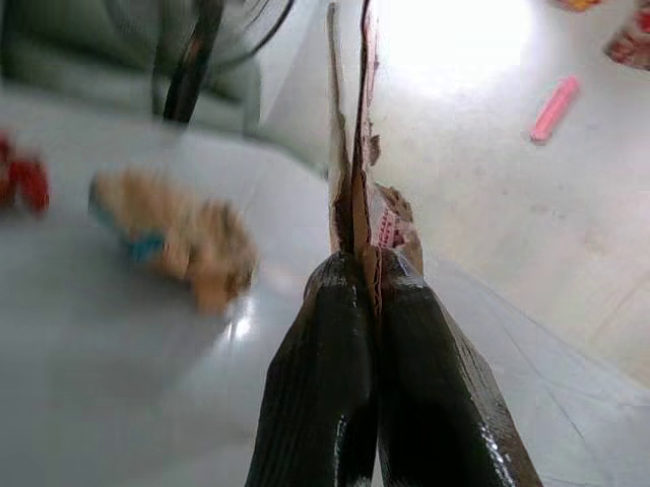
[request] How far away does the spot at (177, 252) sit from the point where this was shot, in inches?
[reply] It's roughly 8.8 in from the lens.
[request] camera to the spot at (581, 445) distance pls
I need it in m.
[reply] About 0.318 m.
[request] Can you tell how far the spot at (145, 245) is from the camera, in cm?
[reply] Looks like 23.5 cm.
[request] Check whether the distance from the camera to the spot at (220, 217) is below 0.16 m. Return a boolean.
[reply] False
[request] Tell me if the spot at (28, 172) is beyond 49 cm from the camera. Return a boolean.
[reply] False
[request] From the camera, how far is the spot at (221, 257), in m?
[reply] Roughly 0.244 m from the viewpoint.
